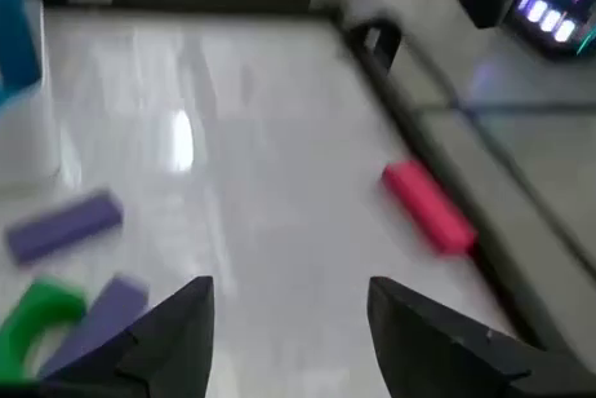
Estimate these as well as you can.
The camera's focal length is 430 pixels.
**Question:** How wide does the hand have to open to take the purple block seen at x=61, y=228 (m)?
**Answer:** 0.024 meters

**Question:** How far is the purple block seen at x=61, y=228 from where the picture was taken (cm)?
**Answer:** 28.5 centimeters

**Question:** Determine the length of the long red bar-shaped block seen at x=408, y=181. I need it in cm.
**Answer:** 9.3 centimeters

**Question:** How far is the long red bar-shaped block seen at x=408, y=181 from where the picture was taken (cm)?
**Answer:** 36.0 centimeters

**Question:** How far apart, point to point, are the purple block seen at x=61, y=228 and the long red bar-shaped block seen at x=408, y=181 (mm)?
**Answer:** 276 millimeters

